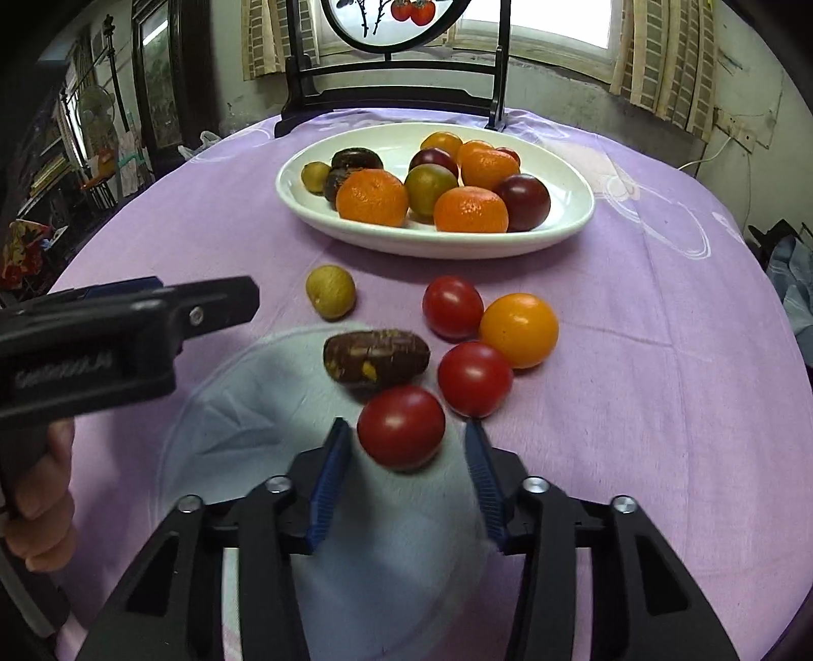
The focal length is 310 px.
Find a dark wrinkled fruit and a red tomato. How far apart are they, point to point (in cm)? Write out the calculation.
Dark wrinkled fruit: pixel (374, 359), depth ≈ 10.7 cm
Red tomato: pixel (475, 377), depth ≈ 11.5 cm
Difference across the image ≈ 3.8 cm
Depth difference = 11.5 - 10.7 = 0.8 cm
Distance = √(difference across the image² + depth difference²) = √(3.8² + 0.8²) = 3.9 cm
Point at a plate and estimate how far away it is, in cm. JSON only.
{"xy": [396, 143], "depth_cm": 28.8}
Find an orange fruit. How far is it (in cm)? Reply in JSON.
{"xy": [371, 196], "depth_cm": 16.6}
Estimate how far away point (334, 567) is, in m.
0.09
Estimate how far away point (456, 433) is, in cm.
12.6
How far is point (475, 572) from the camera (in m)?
0.09
